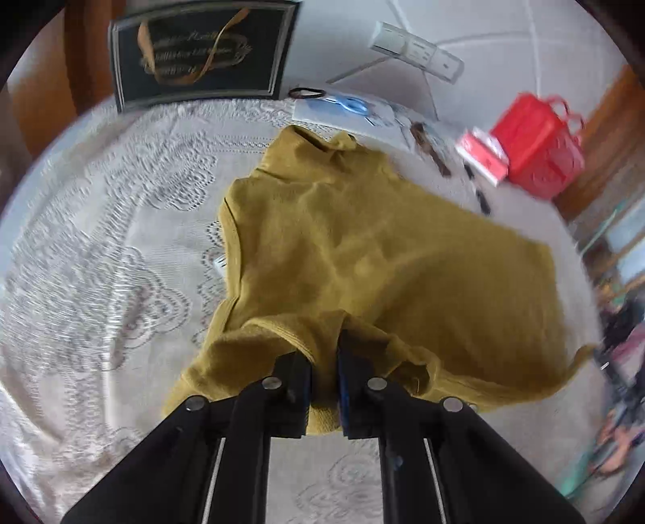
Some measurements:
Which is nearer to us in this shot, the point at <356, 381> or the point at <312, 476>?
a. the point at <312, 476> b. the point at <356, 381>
b
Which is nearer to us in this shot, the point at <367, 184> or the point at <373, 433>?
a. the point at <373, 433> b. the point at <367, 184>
a
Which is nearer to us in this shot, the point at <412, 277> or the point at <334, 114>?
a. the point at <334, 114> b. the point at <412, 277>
b
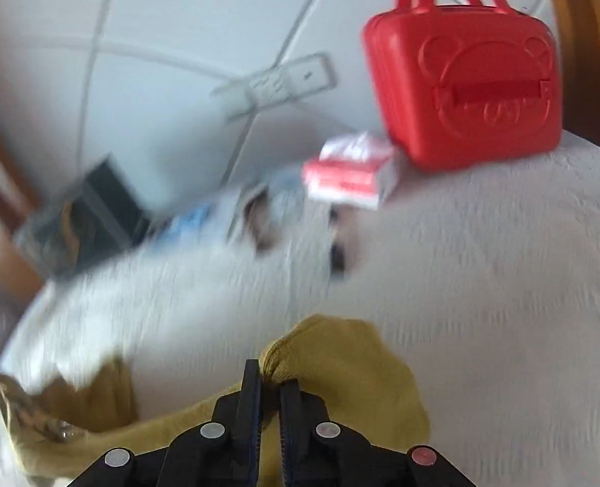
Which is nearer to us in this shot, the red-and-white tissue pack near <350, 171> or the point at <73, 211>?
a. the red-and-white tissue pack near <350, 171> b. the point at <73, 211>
a
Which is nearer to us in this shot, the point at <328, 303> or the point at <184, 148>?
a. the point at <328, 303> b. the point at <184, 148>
a
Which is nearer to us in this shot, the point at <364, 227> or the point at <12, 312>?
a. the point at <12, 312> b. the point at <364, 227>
b
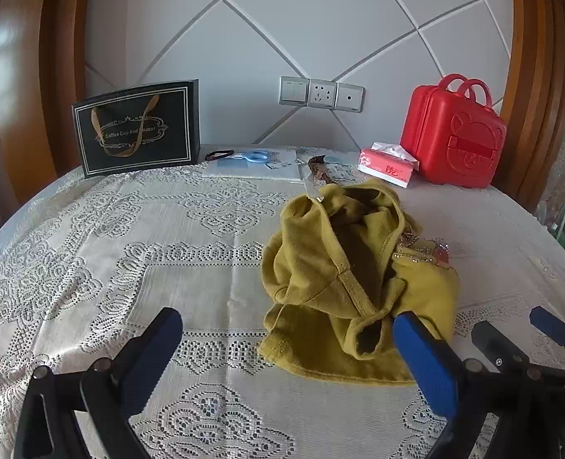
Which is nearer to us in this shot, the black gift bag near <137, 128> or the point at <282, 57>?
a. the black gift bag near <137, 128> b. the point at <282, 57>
a
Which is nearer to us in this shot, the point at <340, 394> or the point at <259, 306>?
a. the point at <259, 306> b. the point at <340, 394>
b
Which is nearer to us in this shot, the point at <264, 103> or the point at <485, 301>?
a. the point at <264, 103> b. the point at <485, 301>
b
